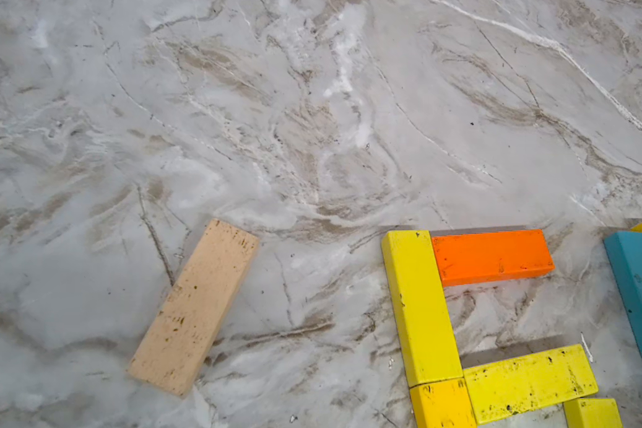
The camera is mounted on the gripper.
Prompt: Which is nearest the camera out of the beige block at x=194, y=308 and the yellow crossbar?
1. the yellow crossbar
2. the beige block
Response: 2

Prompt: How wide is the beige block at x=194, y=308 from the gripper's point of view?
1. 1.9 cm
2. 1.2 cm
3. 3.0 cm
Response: 3

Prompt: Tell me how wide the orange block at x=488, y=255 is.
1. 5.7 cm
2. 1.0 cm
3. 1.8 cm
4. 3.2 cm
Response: 4

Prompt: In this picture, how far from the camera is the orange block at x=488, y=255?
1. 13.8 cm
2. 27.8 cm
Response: 2

